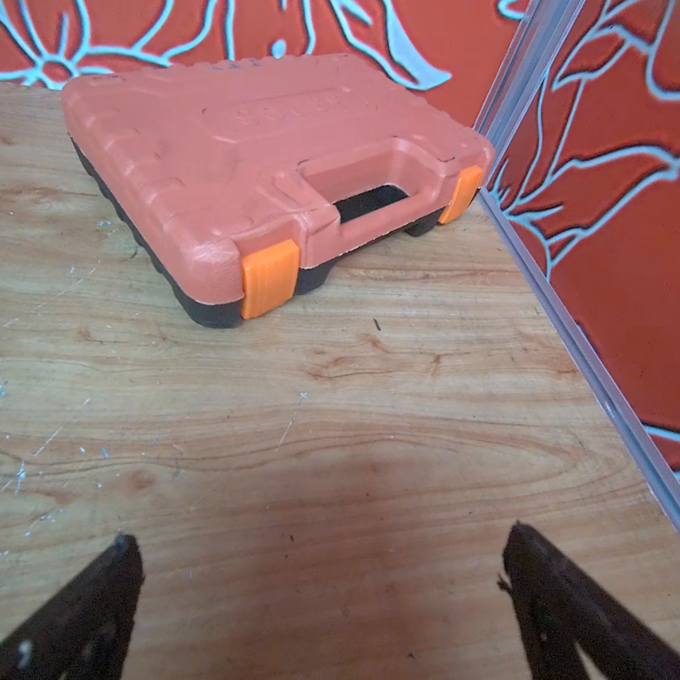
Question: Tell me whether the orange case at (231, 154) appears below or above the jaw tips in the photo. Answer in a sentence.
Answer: The orange case at (231, 154) appears above the jaw tips in the photo.

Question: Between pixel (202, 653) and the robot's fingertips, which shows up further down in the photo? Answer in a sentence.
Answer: In the photo, pixel (202, 653) appears further down.

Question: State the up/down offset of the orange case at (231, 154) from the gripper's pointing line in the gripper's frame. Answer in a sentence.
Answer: Measured in the wrist cam image, the orange case at (231, 154)'s vertical distance from the end effector's aim line is 2.9 inches up.

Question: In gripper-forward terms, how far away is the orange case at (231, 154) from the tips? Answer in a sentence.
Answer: In the pointing direction, the distance still to close between the jaws and the orange case at (231, 154) is 7.2 inches.

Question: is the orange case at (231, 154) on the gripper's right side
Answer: no

